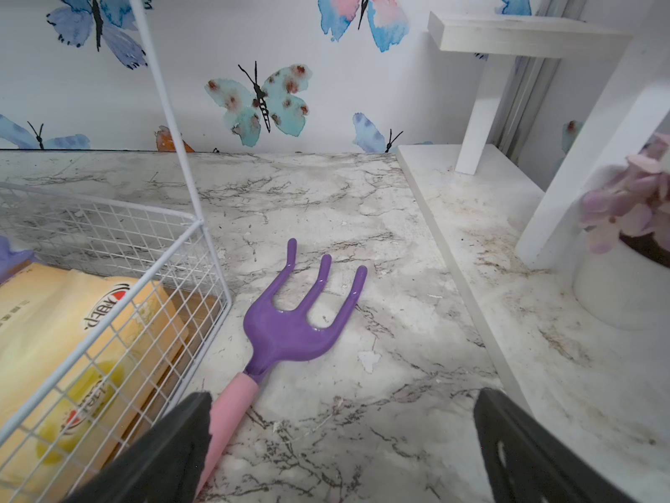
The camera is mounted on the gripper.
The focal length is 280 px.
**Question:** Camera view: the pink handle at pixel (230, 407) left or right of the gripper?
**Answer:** Left

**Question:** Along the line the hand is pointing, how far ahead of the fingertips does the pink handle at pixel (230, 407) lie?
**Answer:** 1.6 inches

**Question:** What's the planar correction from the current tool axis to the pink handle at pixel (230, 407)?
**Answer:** Left: 2.4 inches; down: 2.2 inches

